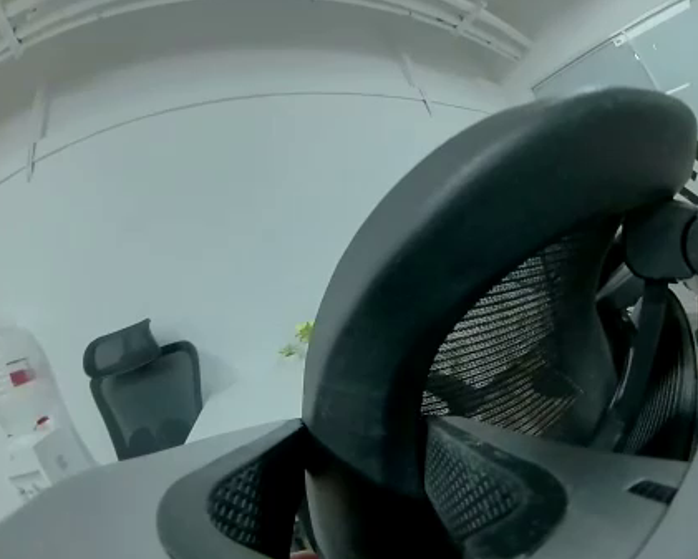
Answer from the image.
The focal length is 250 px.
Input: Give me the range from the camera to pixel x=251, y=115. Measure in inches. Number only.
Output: 49.2
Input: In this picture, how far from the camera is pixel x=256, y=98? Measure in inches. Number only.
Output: 50.1
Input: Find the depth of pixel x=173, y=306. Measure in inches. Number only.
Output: 39.3
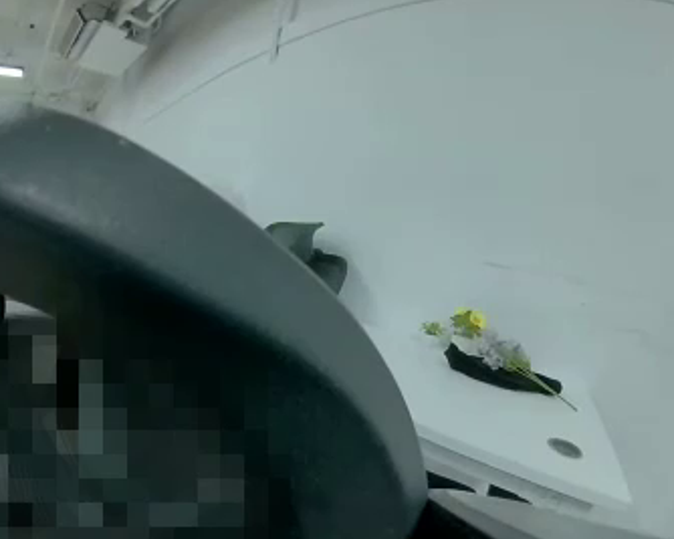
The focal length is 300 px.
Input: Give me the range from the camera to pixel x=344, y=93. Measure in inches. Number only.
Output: 54.5
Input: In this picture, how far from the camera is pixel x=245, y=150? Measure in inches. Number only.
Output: 69.6
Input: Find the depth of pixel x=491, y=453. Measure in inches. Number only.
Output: 16.0
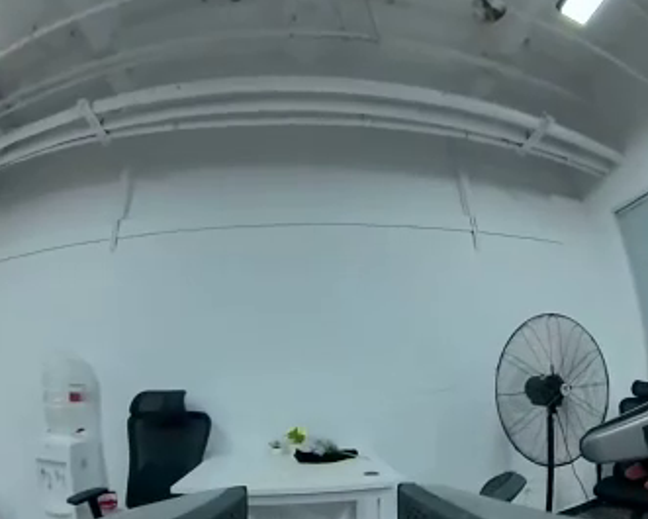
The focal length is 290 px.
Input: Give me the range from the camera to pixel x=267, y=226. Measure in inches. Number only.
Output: 81.0
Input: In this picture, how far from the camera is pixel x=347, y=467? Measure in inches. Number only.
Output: 45.4
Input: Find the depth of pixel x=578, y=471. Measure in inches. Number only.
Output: 57.8
